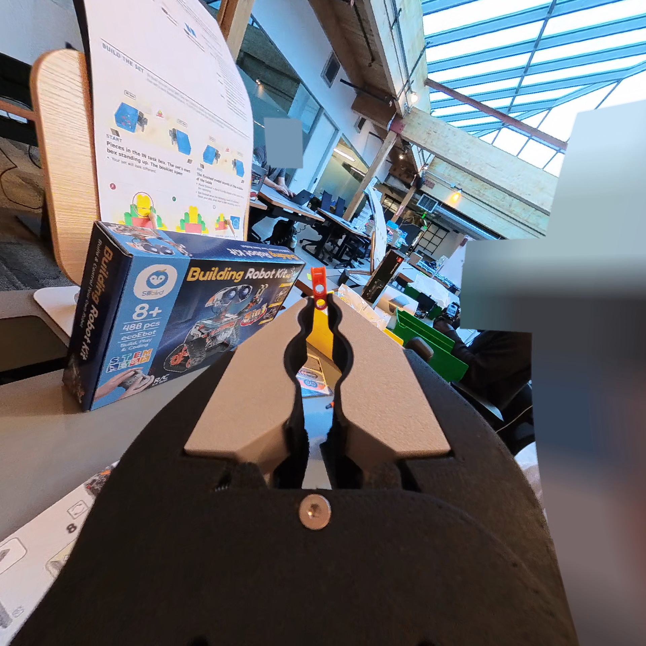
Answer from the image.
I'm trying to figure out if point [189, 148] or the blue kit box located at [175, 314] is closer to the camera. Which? The blue kit box located at [175, 314].
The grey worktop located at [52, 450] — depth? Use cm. Roughly 28 cm.
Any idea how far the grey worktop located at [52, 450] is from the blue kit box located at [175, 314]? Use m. Roughly 0.18 m.
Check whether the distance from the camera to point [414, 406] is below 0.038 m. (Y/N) N.
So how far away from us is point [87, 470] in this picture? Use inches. Roughly 11 in.
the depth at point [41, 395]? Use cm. Roughly 32 cm.
